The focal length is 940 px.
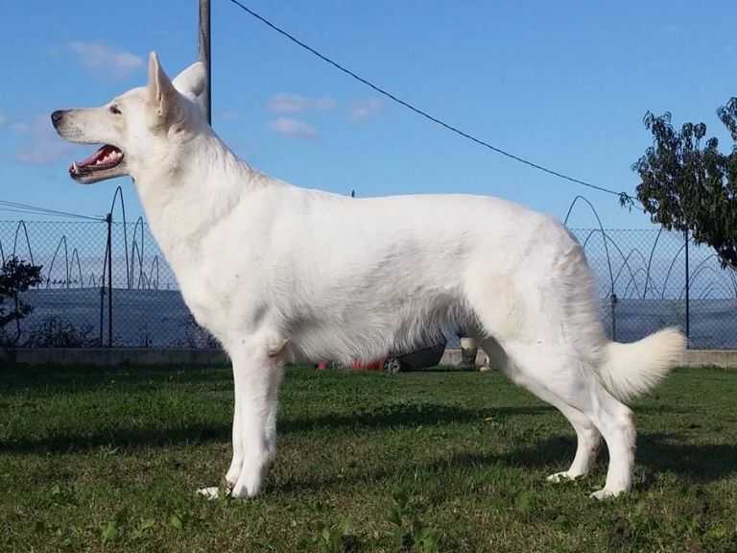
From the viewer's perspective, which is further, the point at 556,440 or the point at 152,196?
the point at 556,440

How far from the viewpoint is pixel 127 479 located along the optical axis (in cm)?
533

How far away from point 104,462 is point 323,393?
539 centimetres

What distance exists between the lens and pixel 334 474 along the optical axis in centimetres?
555

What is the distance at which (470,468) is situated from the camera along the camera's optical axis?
18.5ft

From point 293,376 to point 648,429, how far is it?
22.6 ft

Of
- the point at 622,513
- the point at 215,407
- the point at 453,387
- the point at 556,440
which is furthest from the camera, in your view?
the point at 453,387

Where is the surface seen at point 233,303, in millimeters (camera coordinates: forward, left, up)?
(4891, 701, -142)

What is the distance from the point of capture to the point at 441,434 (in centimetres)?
727

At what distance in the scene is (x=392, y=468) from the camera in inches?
227

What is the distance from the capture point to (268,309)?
16.2 feet

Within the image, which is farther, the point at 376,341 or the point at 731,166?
the point at 731,166

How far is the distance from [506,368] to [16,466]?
298 cm

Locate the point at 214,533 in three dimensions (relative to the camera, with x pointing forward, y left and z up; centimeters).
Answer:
(405, 66, -111)

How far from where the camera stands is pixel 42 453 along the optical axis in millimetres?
6125

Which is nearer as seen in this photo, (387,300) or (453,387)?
(387,300)

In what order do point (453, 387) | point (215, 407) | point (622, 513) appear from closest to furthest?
point (622, 513) → point (215, 407) → point (453, 387)

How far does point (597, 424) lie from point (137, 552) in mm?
2562

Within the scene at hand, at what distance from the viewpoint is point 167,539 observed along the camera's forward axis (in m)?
3.95

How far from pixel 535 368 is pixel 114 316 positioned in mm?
12437

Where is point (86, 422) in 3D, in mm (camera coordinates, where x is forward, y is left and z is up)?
(7500, 2246, -1167)

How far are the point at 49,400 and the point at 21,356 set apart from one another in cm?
671

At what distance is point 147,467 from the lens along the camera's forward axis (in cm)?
573
